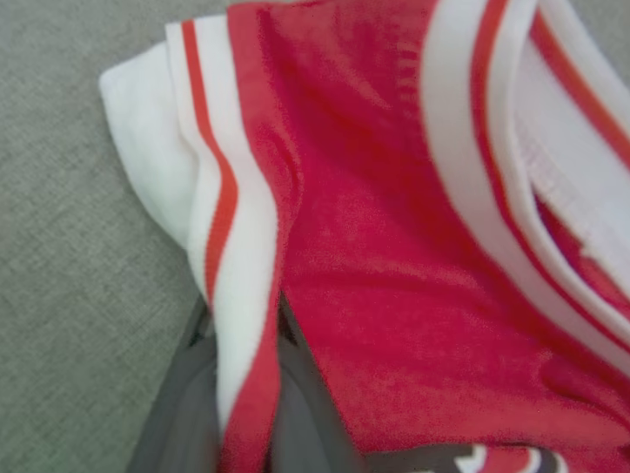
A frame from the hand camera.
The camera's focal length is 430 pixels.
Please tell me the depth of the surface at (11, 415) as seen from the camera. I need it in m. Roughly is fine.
0.08 meters
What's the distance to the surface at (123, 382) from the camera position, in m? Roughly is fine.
0.09 meters
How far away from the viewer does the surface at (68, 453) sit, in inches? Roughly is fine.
3 inches
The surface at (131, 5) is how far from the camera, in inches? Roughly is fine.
5 inches
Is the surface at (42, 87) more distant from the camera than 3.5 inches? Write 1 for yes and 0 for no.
1
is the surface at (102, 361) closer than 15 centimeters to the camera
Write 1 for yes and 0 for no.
1
